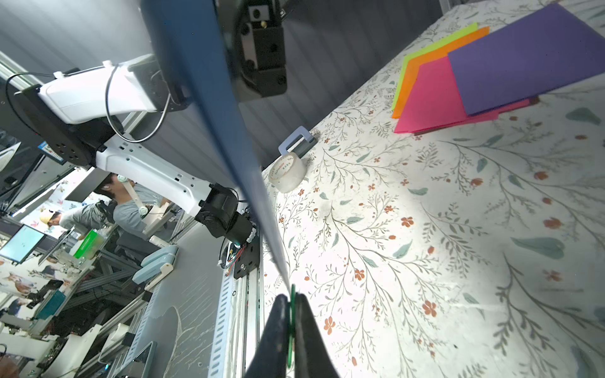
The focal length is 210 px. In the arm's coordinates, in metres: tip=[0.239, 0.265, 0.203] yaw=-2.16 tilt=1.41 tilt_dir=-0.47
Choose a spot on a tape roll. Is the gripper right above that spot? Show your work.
Tape roll: at (288, 169)
Where the gripper would land: (294, 306)
Offset right in the picture ≈ -0.126 m
Offset up in the picture ≈ 0.390 m
Picture right, in the arm's axes = (cos(yaw), sin(yaw)) = (cos(-2.16), sin(-2.16)) = (-0.556, -0.831)
Picture up, in the arm's axes = (-sin(yaw), cos(yaw)) = (0.831, -0.556)
Move = offset right · picture right + offset up · picture up = -0.126 · (-0.556, -0.831) + 0.390 · (0.831, -0.556) = (0.394, -0.112) m
Goal = tip + move = (0.239, 0.265) + (0.394, -0.112) = (0.633, 0.153) m
Distance to move = √(0.394² + (-0.112)²) = 0.410 m
Lined up (within 0.02 m)? 0.410 ≥ 0.02, so no
